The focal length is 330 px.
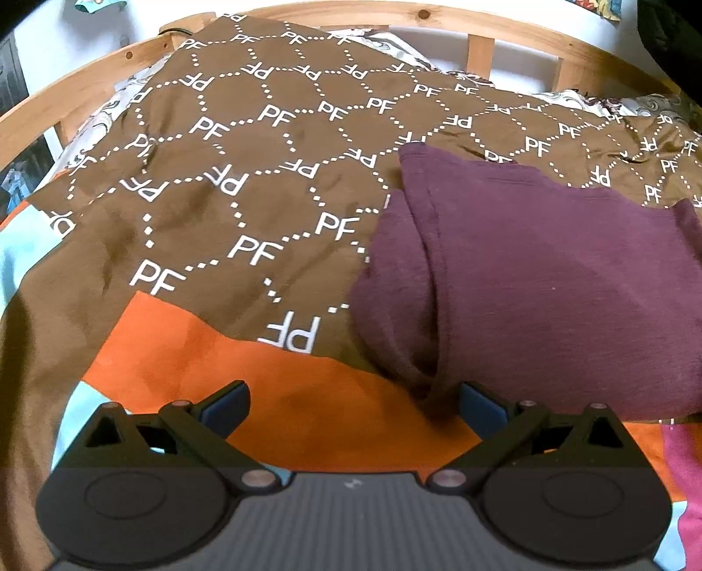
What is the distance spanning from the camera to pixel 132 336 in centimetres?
14.8

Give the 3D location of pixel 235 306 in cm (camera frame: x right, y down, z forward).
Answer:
(-7.4, 0.1, 19.3)

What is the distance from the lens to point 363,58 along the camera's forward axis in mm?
360

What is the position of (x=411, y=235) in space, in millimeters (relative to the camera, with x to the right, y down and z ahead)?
(39, -49, 221)

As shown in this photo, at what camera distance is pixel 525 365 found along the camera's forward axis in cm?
17.6

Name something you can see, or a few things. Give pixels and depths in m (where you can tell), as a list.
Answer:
- brown patterned bedspread (246,185): 0.238 m
- maroon garment (548,281): 0.212 m
- wooden bed rail (478,26)

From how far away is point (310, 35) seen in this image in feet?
1.081

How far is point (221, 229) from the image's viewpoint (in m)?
0.215

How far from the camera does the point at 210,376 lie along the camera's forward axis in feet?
0.531

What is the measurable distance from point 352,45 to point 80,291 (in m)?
0.448

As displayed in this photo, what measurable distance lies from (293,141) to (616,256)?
0.313 m

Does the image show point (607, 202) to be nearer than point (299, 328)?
No

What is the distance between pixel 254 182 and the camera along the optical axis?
0.242 m

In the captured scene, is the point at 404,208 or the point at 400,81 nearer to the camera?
the point at 404,208

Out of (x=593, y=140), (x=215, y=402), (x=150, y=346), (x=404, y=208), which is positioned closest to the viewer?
(x=215, y=402)

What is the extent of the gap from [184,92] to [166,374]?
0.271m

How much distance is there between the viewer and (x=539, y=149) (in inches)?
12.15

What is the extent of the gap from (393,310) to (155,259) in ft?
0.501
